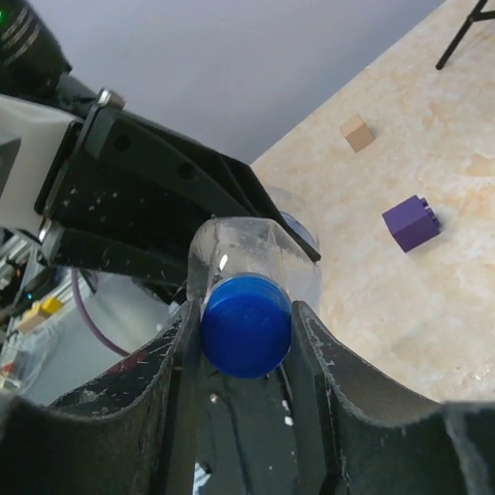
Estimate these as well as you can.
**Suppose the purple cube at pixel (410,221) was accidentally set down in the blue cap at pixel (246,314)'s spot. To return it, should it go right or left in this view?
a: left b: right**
b: right

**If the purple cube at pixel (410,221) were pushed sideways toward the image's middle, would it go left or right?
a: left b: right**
a: left

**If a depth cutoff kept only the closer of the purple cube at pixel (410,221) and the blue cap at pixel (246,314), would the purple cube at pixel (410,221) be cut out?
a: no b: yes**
b: yes

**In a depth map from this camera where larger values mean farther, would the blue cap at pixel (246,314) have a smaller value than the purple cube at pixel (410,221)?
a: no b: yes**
b: yes

